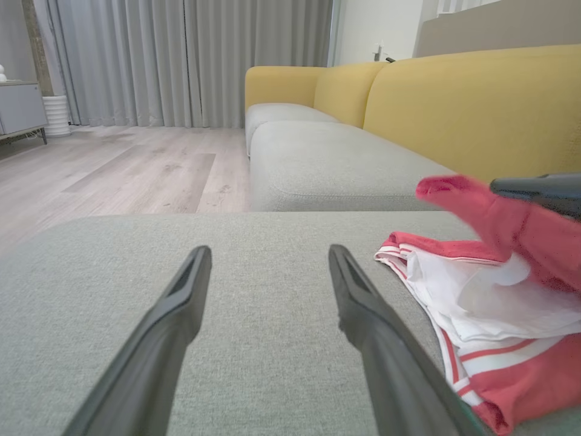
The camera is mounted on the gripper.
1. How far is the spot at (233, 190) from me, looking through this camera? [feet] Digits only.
5.2
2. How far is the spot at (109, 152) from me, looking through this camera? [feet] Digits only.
7.1
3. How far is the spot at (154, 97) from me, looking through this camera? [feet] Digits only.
10.9
